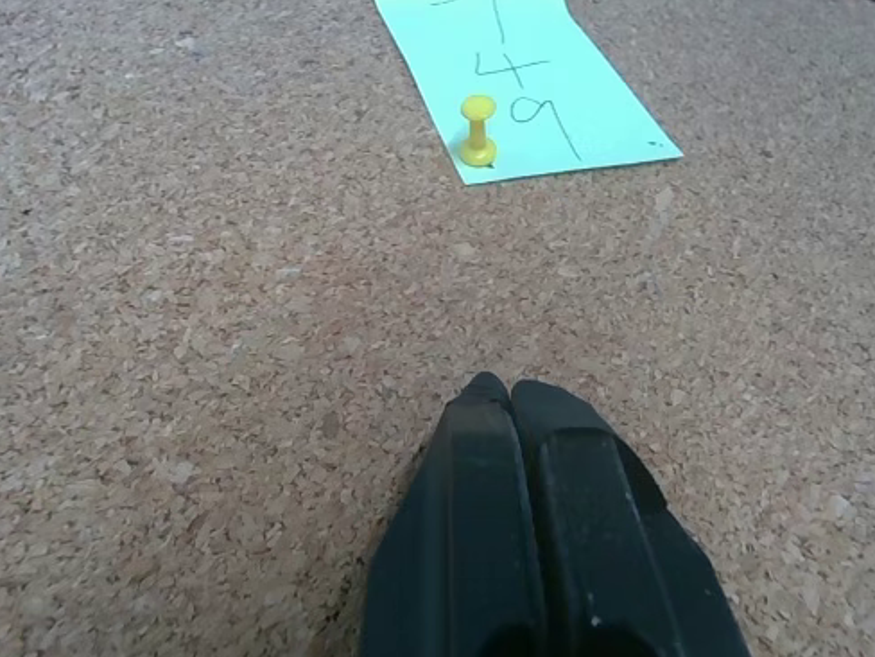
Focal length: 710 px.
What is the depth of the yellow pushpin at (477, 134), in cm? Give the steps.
Physical size ≈ 1.4 cm
Endpoints: (477, 96), (477, 166)
Apparent size = 166 − 96 = 70 px
Distance = focal length × physical size / apparent size = 710 × 1.4 / 70 = 14.2 cm
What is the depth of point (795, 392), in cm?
11.9
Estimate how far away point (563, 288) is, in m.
0.127
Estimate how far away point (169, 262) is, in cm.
11.8
